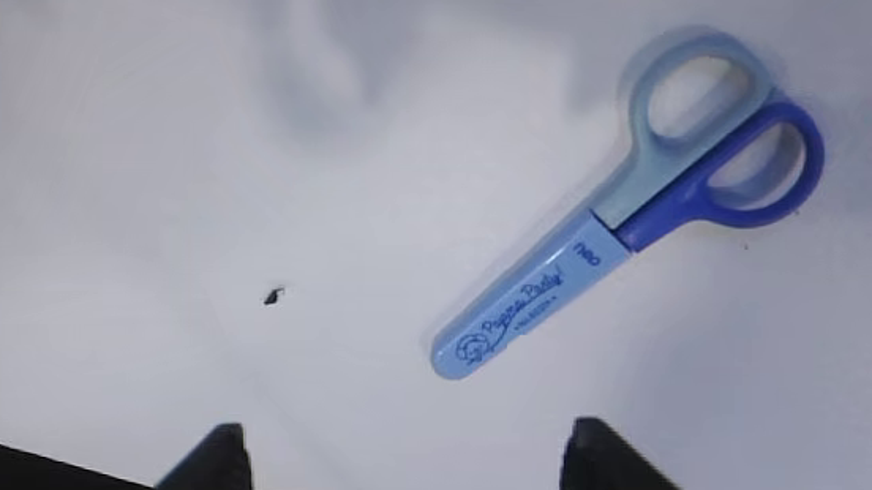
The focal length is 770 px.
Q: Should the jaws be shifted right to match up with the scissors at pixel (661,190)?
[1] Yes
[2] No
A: [1]
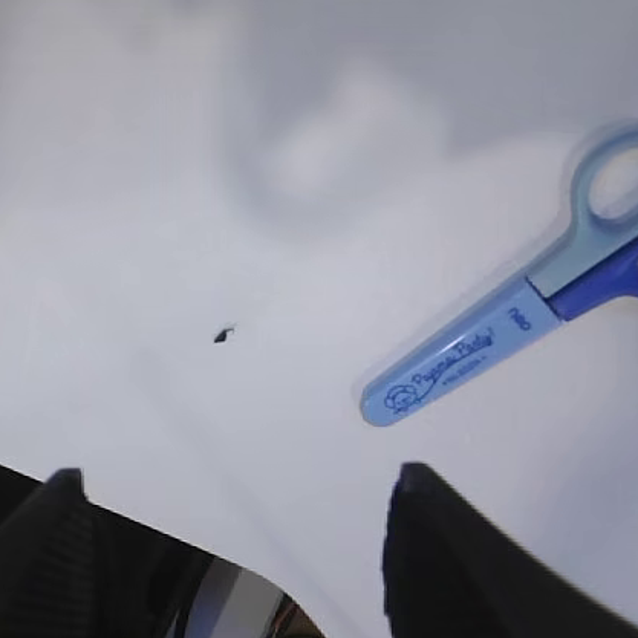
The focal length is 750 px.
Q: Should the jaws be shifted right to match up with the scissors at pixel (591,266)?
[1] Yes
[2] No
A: [1]
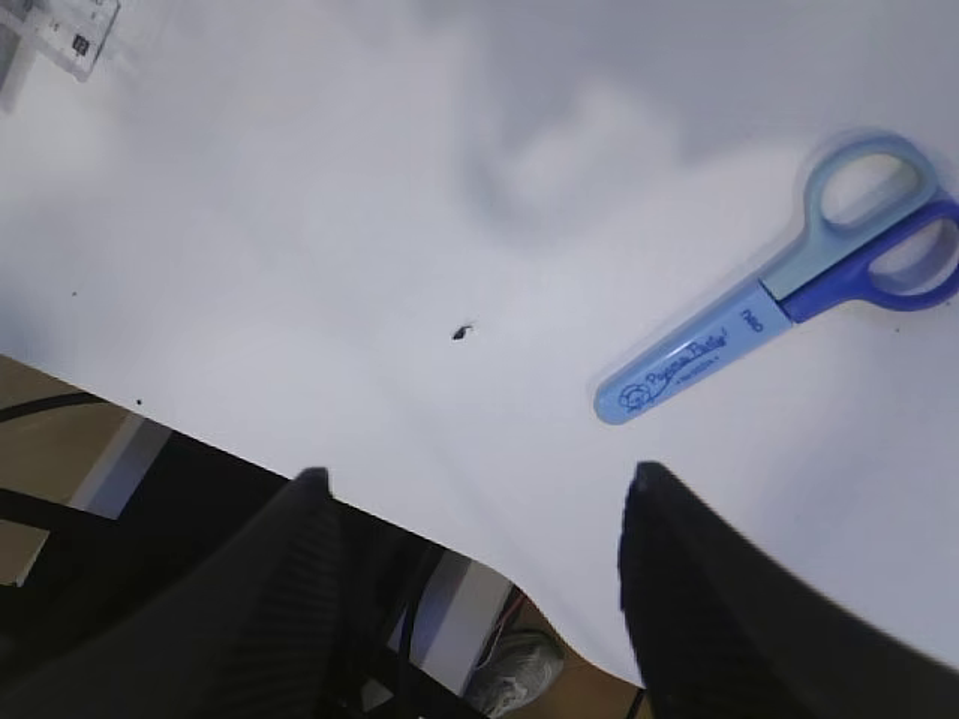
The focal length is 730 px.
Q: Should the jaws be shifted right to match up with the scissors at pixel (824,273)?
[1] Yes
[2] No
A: [1]
